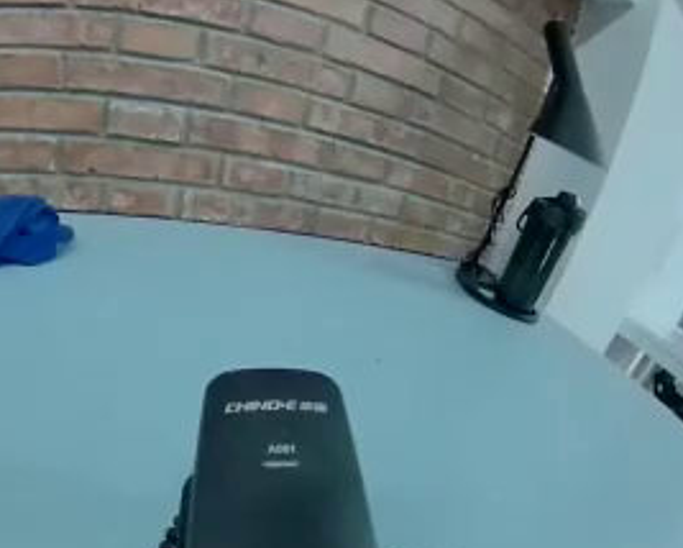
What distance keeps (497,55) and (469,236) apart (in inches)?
14.93

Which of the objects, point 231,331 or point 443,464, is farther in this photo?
point 231,331

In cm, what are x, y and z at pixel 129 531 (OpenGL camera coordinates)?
(-9.7, -11.5, -13.3)

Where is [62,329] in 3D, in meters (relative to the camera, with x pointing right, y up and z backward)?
(-0.218, -0.034, -0.255)

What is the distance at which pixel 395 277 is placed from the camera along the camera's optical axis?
0.626 metres

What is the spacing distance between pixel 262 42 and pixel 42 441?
1.938ft

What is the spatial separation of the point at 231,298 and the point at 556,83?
640 mm

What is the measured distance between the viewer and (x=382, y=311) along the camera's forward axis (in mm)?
475

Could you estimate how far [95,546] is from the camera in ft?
0.391

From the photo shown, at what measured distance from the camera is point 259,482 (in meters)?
0.087

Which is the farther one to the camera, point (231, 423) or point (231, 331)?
point (231, 331)

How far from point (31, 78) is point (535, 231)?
0.762 m

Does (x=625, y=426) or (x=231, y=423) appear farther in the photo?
(x=625, y=426)

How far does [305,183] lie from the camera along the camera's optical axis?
672mm

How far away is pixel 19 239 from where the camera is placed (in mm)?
316

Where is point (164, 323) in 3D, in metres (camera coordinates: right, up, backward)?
(-0.150, -0.038, -0.306)

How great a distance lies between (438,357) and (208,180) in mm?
434

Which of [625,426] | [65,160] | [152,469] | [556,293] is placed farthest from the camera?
[556,293]

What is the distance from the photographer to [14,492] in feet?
0.411

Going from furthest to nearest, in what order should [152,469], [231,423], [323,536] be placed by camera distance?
1. [152,469]
2. [231,423]
3. [323,536]

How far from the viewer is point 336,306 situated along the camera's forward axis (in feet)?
1.469

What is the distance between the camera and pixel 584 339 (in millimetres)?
929

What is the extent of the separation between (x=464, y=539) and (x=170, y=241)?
0.473 meters
